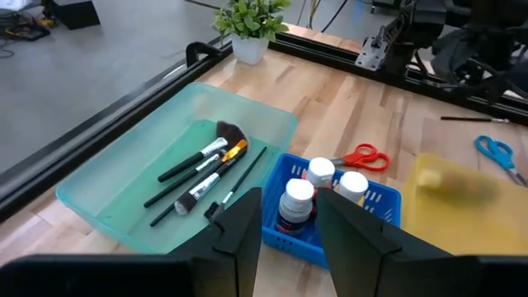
[request] Compute the distance from the fingertips to the teal tray at (105, 190). [inches] Number only.
[reply] 12.3
[request] up or down, tool frame, gripper line to the thin black-handled brush at (211, 210), how far
[inches] Number only. Use signs: + is up.
[reply] -5.2
[request] how far do the fingers have to go forward to get to the blue basket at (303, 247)
[inches] Number only.
[reply] 4.9
